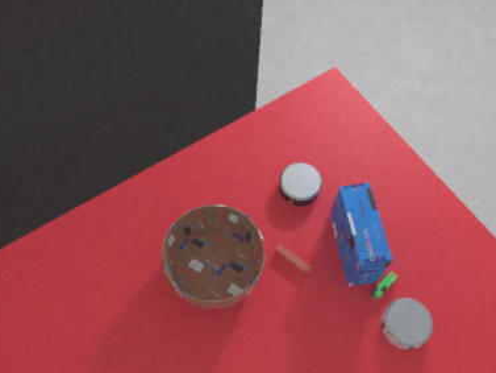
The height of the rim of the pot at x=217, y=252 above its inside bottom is 9cm.
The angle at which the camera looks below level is 62 deg.
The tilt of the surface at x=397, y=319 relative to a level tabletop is 0 deg.
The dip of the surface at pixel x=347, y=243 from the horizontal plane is 89 deg.
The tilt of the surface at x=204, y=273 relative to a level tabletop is 0 deg.
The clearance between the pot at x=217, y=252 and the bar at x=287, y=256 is 4cm.
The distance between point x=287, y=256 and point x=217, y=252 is 13cm.
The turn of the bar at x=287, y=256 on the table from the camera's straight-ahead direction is 54 deg.
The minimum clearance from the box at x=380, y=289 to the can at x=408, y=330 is 2cm.
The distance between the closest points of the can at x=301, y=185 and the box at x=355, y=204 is 4cm.
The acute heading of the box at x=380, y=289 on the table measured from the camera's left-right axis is 45 deg.
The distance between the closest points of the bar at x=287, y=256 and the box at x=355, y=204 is 6cm.
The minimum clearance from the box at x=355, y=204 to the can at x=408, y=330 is 5cm.
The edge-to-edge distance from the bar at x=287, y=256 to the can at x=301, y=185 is 9cm.
